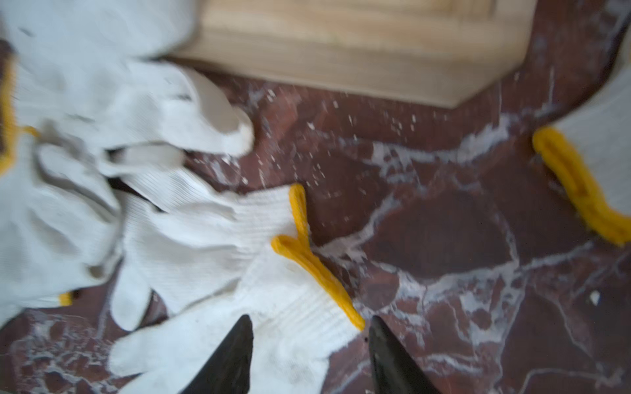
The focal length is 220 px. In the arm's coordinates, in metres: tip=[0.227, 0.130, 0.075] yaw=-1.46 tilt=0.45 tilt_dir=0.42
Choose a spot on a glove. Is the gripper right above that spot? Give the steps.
Glove: at (294, 300)
Spot straight below the gripper: (320, 282)
Error right in the picture ≈ -0.018 m
Error up in the picture ≈ -0.014 m
Picture right, in the arm's axes = (cos(yaw), sin(yaw)) = (cos(-1.46), sin(-1.46)) = (0.111, -0.994)
Picture up, in the arm's axes = (-sin(yaw), cos(yaw)) = (0.994, 0.111)
Move = error right × picture right + error up × picture up = -0.018 × (0.111, -0.994) + (-0.014) × (0.994, 0.111) = (-0.016, 0.016) m
Target = tip + move = (0.227, 0.130) + (-0.016, 0.016) = (0.211, 0.146) m
Distance to move = √((-0.016)² + 0.016²) = 0.023 m
Lined up (within 0.02 m)? 0.023 ≥ 0.02, so no
